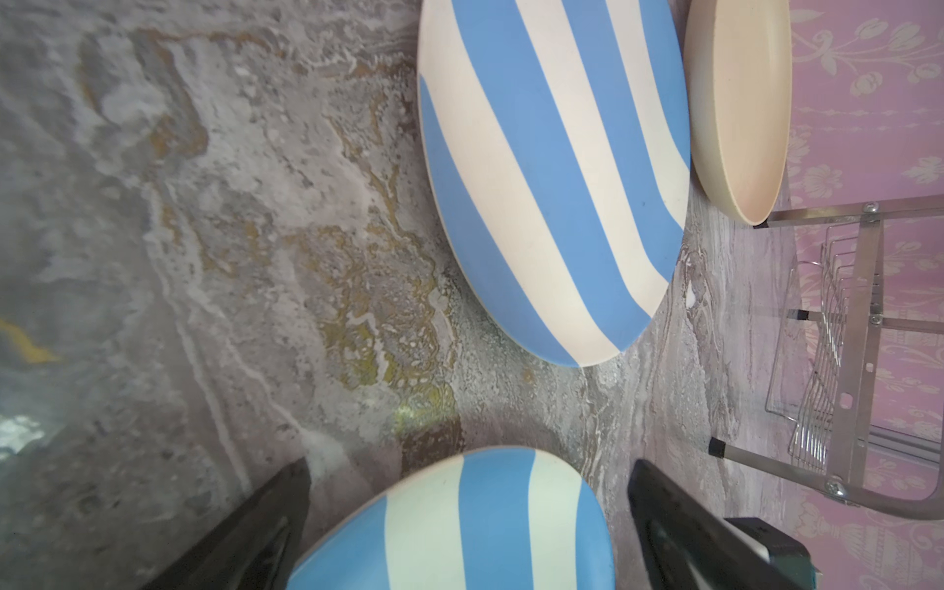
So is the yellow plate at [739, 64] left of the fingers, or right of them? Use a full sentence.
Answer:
To grasp the yellow plate at [739, 64], the jaws have to slide right.
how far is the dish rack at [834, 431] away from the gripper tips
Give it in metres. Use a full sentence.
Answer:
The distance from the fingertips to the dish rack at [834, 431] is 0.352 metres.
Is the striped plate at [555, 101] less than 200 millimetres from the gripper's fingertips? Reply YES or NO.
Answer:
YES.
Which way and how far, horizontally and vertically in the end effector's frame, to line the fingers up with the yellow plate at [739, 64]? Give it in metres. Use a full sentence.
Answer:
The sideways and vertical offset from the gripper's axis to the yellow plate at [739, 64] is 0.238 metres to the right and 0.122 metres up.
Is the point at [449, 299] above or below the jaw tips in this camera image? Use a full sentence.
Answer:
The point at [449, 299] appears above the jaw tips in the camera image.
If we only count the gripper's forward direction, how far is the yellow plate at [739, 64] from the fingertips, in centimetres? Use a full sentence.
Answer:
Along the gripper's pointing direction, the yellow plate at [739, 64] lies ahead of the fingertips by 27.2 centimetres.
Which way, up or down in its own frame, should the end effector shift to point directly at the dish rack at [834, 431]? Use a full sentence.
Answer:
In the gripper's own frame, the vertical direction toward the dish rack at [834, 431] is down.
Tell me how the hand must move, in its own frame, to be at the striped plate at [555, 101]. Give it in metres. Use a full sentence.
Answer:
The TCP reaches the striped plate at [555, 101] after a tool-frame translation of 0.041 metres to the right, 0.091 metres up and 0.105 metres forward.
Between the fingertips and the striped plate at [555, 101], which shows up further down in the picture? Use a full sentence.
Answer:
In the picture, the fingertips appear further down.
